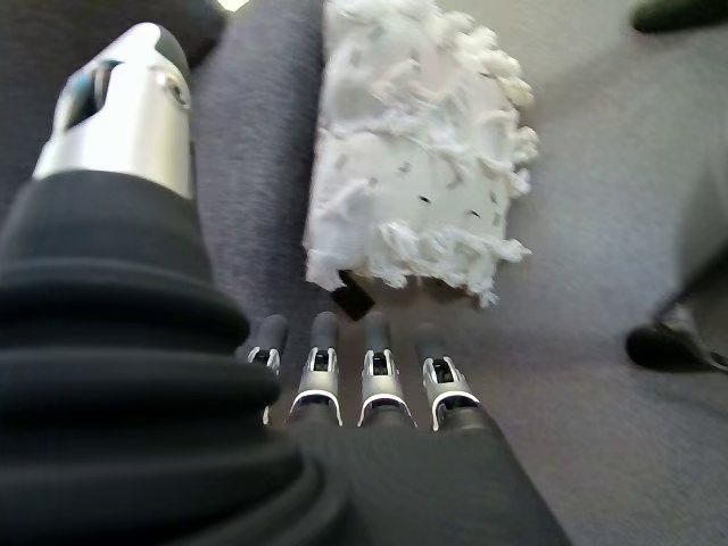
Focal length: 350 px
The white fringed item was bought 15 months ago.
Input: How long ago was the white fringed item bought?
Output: It was bought 15 months ago.
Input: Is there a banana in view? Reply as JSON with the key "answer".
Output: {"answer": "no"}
Input: Estimate the camera's range to the surface at column 369, row 65. Roughly is fine.
Output: 0.44 m
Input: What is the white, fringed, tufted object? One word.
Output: Pillow
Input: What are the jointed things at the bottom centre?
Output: Robot fingers
Input: Is the camera more than 0.2 m away from the surface at column 303, row 251? (yes/no)
Output: yes
